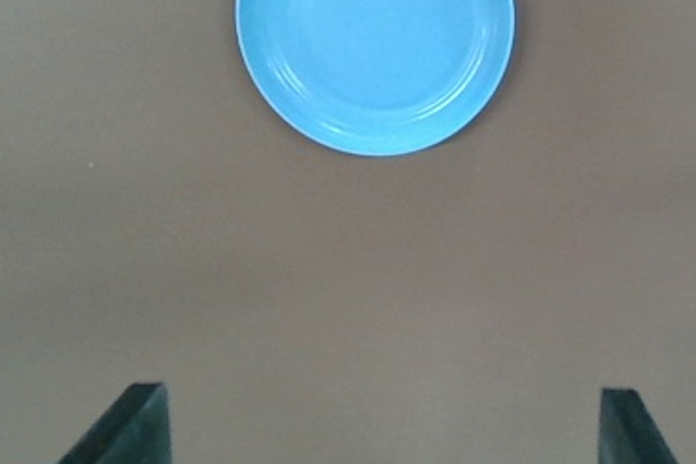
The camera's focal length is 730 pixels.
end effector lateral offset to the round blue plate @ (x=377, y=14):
Left by 0.031 m
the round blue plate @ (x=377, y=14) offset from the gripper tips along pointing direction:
0.392 m
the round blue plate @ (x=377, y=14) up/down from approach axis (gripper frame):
Up by 0.107 m
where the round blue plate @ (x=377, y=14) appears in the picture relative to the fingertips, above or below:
Above
